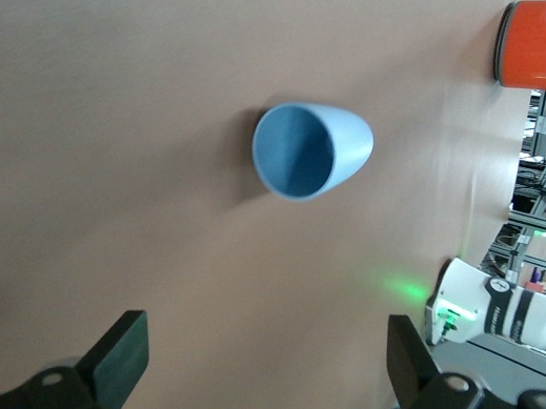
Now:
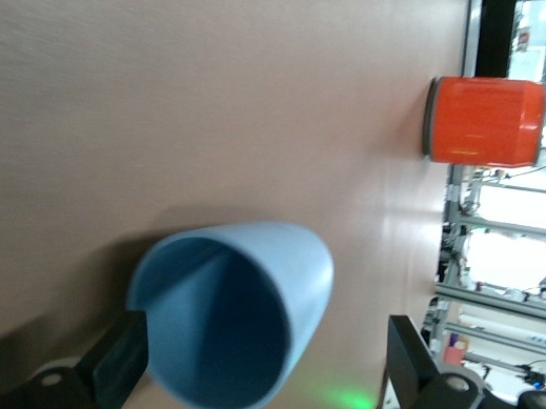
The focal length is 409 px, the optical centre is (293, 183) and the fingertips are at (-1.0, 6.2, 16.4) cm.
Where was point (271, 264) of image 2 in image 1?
[332, 126]
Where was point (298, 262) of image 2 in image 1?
[347, 132]
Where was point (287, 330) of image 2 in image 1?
[333, 161]
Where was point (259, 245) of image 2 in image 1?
[327, 116]
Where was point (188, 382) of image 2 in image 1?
[280, 187]
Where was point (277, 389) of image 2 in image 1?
[325, 192]
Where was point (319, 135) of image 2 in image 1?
[376, 57]
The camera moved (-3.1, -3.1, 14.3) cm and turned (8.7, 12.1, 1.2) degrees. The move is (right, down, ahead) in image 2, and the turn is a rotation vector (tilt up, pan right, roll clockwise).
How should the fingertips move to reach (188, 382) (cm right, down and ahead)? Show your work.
Match in image 1: (280, 187)
Lens distortion: small
Corrected for the turn = (280, 187) rotated by (-8.7, -12.1, -1.2) degrees = (191, 252)
Disparity in y = 252 - 382 = -130 px
Pixels from centre = 252 - 183 = 69 px
Depth = (focal length × move down - pixels from centre × move ahead) / disparity = (409 × (-3.1) - 69 × 14.3) / (-130) = (-1267.9 - 986.7) / (-130) = -2254.6 / (-130) = 17.3 cm
Right of the camera = (x - centre x) × depth / focal length = (188 - 293) × 17.3 / 409 = -4.4 cm
Down from the camera = (y - centre y) × depth / focal length = (382 - 183) × 17.3 / 409 = 8.4 cm
Offset = (right, down, depth) - fingertips = (-4.4, 8.4, 17.3) - (-1.0, 6.2, 16.4) = (-3.4, 2.2, 0.9) cm
Between the fingers? no
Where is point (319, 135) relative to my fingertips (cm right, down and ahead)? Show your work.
Match in image 1: (376, 57)
Lens distortion: small
Corrected for the turn = (376, 57) rotated by (-8.7, -12.1, -1.2) degrees = (285, 124)
Disparity in x = 285 - 319 = -34 px
Pixels from centre = 285 - 293 = -8 px
Depth = (focal length × move right - pixels from centre × move ahead) / disparity = (409 × (-3.1) - (-8) × 14.3) / (-34) = (-1267.9 - (-114.4)) / (-34) = -1153.5 / (-34) = 33.9 cm
Right of the camera = (x - centre x) × depth / focal length = (319 - 293) × 33.9 / 409 = 2.2 cm
Down from the camera = (y - centre y) × depth / focal length = (135 - 183) × 33.9 / 409 = -4.0 cm
Offset = (right, down, depth) - fingertips = (2.2, -4.0, 33.9) - (-1.0, 6.2, 16.4) = (3.2, -10.2, 17.5) cm
Between the fingers? no
